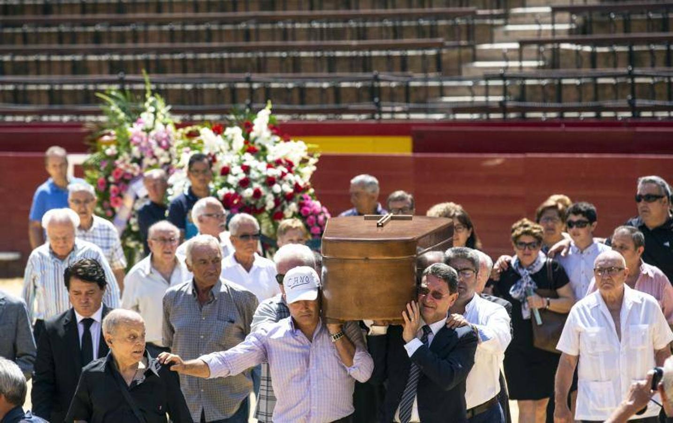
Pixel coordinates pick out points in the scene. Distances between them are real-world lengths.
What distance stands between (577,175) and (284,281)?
50.9ft

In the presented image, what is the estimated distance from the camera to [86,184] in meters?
19.0

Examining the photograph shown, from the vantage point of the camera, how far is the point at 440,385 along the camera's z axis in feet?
37.0

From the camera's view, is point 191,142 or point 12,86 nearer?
point 191,142

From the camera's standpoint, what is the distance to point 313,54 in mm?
37437

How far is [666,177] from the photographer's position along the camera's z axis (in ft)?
83.9

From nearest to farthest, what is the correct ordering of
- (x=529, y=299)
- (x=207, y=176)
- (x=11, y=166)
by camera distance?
(x=529, y=299) → (x=207, y=176) → (x=11, y=166)

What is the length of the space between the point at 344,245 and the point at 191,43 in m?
29.4

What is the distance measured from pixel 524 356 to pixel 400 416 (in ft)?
14.1

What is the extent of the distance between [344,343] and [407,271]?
65 cm

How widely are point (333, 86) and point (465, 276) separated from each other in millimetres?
22857

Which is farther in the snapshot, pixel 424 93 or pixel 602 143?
pixel 424 93

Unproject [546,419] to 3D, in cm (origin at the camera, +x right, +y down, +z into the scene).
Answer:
(133, 132, 1631)

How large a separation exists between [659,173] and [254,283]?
10607mm

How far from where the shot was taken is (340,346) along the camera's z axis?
1162cm

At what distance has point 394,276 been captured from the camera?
1106 cm

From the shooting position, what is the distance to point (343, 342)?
38.2 feet

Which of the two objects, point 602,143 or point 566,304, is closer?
point 566,304

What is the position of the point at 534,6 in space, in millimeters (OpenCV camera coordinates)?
(2929, -3034, 38094)

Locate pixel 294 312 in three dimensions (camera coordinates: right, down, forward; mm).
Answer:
(-189, 458, 11695)

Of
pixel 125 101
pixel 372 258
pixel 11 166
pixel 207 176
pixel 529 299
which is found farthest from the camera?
pixel 11 166

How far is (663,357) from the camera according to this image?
13078 mm

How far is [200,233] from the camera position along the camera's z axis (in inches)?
699
